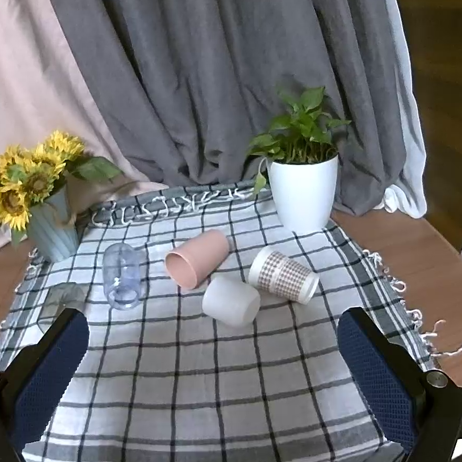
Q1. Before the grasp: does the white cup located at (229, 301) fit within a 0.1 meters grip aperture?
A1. Yes

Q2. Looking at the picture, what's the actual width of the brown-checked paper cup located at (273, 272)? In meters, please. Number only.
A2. 0.058

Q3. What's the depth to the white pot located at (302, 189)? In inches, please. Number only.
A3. 22.1

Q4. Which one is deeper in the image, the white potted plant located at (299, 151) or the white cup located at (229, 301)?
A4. white potted plant

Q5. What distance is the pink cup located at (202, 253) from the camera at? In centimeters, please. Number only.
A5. 53.3

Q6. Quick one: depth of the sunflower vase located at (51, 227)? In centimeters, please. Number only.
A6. 62.8

